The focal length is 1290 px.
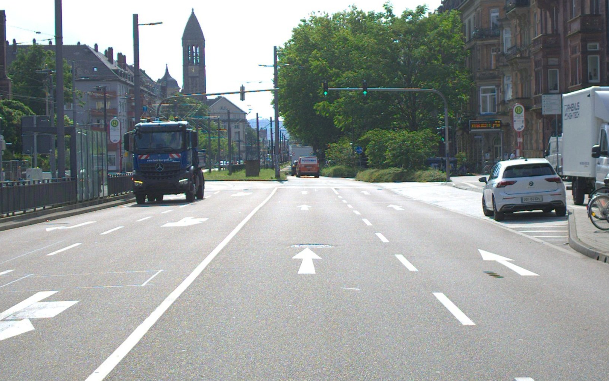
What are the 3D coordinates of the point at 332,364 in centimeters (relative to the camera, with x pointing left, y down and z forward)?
(-22, 135, 1007)

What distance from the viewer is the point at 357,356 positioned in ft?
34.1

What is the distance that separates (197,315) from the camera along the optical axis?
43.5 feet

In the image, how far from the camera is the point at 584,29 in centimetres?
6984

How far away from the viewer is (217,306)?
14047 mm

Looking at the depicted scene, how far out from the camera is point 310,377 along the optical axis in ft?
31.3

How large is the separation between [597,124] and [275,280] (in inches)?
785

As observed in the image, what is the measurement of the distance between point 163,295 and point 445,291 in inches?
135

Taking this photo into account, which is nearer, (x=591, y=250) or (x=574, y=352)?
(x=574, y=352)

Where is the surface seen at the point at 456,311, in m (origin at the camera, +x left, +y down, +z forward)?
(-1.64, 1.28, 13.88)

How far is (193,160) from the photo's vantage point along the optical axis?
176 ft

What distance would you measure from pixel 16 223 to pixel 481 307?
860 inches

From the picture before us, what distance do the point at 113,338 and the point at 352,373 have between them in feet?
9.32

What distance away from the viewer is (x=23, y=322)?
13.3m

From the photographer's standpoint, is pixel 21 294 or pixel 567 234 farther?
pixel 567 234

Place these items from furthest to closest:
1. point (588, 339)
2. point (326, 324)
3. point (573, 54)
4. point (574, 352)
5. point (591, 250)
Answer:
point (573, 54)
point (591, 250)
point (326, 324)
point (588, 339)
point (574, 352)

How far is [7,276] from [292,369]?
34.1 ft

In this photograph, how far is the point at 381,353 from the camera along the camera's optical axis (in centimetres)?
1071

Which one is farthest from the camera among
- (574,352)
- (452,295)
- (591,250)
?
(591,250)

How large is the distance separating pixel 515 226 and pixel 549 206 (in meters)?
2.14

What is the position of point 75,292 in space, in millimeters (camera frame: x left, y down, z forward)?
(2909, 1277, 16405)

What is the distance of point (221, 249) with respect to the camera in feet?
75.1

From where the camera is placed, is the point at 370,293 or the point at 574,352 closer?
the point at 574,352
